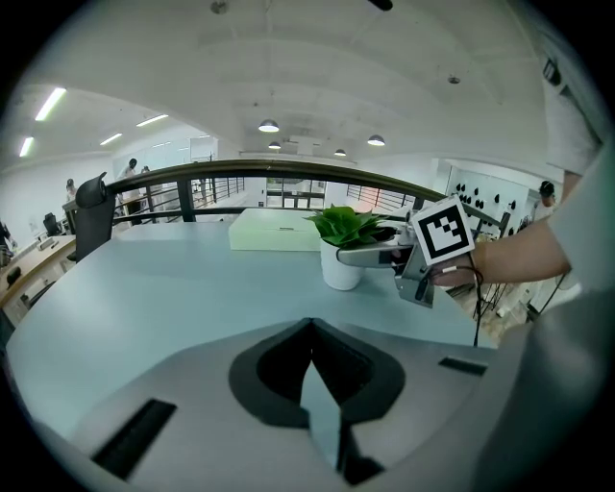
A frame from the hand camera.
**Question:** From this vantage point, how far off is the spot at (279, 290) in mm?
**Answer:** 261 millimetres

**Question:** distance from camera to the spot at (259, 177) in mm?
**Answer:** 603 millimetres

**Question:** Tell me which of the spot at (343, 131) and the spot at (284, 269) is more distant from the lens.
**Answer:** the spot at (343, 131)

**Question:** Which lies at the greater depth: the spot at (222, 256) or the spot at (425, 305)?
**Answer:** the spot at (222, 256)

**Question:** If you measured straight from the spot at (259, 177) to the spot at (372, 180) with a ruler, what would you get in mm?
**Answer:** 561 millimetres

